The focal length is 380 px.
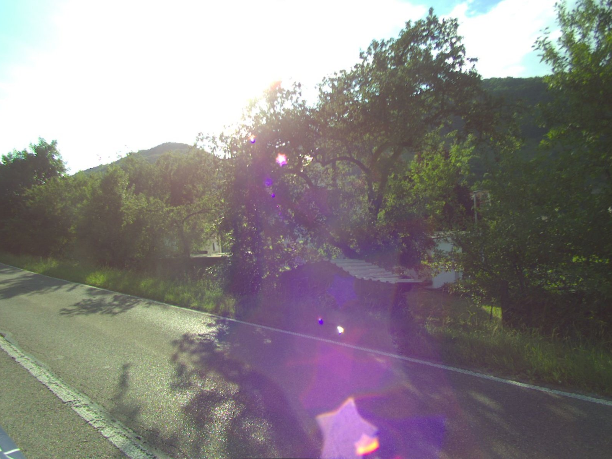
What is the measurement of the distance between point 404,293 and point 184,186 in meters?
16.0

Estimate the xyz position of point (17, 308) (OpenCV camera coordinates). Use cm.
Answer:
(-584, 156, 738)

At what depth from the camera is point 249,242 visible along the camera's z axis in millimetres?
10019

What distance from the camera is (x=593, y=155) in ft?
17.6

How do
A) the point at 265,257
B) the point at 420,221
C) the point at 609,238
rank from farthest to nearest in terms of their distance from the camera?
the point at 420,221, the point at 265,257, the point at 609,238

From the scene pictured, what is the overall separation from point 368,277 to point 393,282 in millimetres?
793

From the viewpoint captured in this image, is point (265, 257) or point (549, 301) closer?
point (549, 301)

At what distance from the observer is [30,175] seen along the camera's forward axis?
90.2ft

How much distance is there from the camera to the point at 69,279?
12276 mm

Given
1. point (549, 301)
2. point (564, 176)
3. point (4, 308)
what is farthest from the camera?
point (4, 308)

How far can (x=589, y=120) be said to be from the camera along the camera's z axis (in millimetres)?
5516

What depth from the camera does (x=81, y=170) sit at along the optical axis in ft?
99.6

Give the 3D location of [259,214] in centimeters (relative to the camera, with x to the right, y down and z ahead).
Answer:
(-115, -35, 927)

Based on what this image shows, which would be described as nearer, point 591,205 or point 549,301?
point 591,205

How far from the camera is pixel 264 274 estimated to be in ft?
28.6

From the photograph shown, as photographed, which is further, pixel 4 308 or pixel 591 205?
pixel 4 308

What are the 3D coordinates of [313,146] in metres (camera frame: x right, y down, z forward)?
(0.17, -2.10, 9.97)

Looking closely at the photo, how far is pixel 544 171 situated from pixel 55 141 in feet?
113

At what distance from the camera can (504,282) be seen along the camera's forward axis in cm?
666

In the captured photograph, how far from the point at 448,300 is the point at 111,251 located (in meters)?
14.0

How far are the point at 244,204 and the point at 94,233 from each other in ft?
34.1

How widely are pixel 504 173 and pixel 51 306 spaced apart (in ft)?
29.8

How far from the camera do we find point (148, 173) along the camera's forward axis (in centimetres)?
2309
